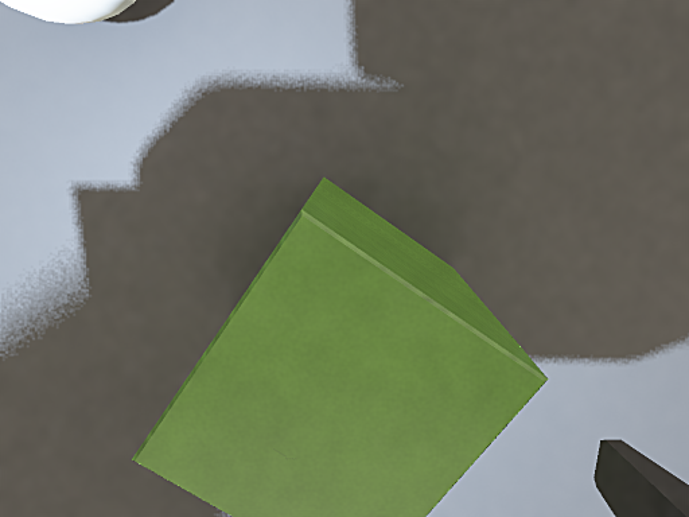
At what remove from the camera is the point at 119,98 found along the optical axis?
0.114 metres

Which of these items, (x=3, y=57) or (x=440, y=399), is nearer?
(x=440, y=399)

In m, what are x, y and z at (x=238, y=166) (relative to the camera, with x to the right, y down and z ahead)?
(-0.027, -0.023, 0.118)

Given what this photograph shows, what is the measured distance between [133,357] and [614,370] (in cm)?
13.6

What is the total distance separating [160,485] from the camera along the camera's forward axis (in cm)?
14.1

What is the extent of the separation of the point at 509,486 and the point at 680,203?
93 millimetres

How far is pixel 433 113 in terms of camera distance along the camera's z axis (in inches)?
4.52

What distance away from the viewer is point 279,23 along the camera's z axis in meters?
0.110

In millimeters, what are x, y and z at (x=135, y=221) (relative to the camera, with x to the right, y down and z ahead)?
(-55, -10, 122)

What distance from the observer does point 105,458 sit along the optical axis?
139 millimetres

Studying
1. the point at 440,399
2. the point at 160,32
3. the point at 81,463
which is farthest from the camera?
the point at 81,463

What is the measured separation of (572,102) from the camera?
0.374ft

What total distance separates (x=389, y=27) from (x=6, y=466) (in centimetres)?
16.5

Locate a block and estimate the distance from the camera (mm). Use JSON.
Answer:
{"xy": [343, 378], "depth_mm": 65}

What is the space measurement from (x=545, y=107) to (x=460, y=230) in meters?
0.036

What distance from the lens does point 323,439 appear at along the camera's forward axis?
67 millimetres

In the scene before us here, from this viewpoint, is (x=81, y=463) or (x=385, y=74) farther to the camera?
(x=81, y=463)

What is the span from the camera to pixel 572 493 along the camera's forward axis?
141mm
